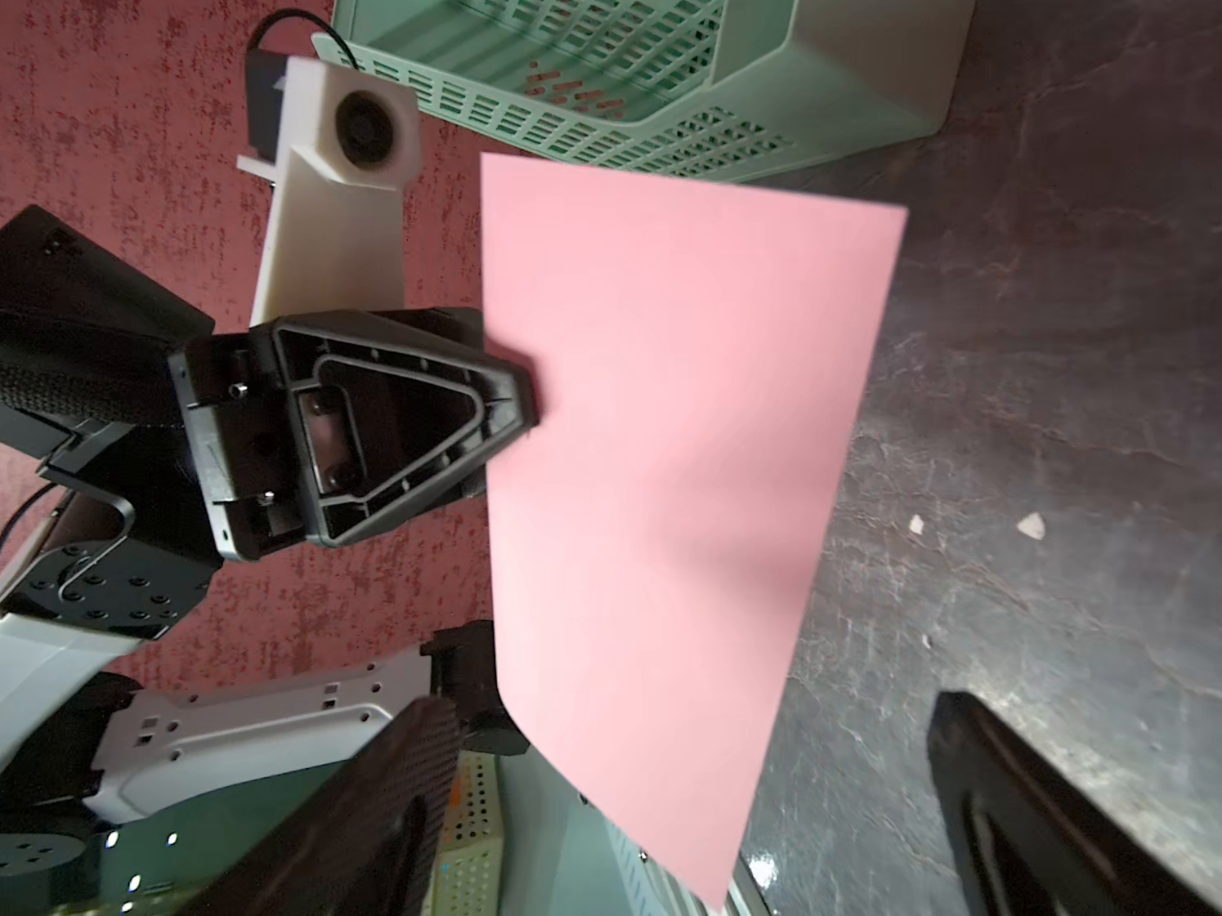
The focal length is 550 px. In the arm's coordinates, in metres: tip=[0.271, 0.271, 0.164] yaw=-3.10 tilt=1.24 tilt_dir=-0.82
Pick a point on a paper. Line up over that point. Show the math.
Paper: at (686, 301)
Going straight down, the gripper lands at: (1142, 689)
Offset right in the picture ~ 0.006 m (measured parallel to the ground, though from here the point appears left of the landing spot)
Offset up in the picture ~ 0.074 m
Picture right, in the arm's axes = (cos(yaw), sin(yaw)) = (cos(-3.10), sin(-3.10)) = (-0.999, -0.042)
Picture up, in the arm's axes = (-sin(yaw), cos(yaw)) = (0.042, -0.999)
Move = offset right * picture right + offset up * picture up = 0.006 * (-0.999, -0.042) + 0.074 * (0.042, -0.999) = (-0.003, -0.074) m
Goal = tip + move = (0.271, 0.271) + (-0.003, -0.074) = (0.268, 0.197) m
Length of the move = sqrt((-0.003)**2 + (-0.074)**2) = 0.074 m
Lined up to begin with (within 0.02 m)? 0.074 >= 0.02, so no
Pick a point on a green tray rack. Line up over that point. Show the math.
Green tray rack: at (686, 55)
Going straight down, the gripper lands at: (1142, 689)
Offset right in the picture ~ -0.179 m
Offset up in the picture ~ 0.391 m
Picture right, in the arm's axes = (cos(yaw), sin(yaw)) = (cos(-3.10), sin(-3.10)) = (-0.999, -0.042)
Picture up, in the arm's axes = (-sin(yaw), cos(yaw)) = (0.042, -0.999)
Move = offset right * picture right + offset up * picture up = -0.179 * (-0.999, -0.042) + 0.391 * (0.042, -0.999) = (0.195, -0.383) m
Goal = tip + move = (0.271, 0.271) + (0.195, -0.383) = (0.466, -0.112) m
Length of the move = sqrt(0.195**2 + (-0.383)**2) = 0.430 m
Lined up to begin with (within 0.02 m)? 0.430 >= 0.02, so no
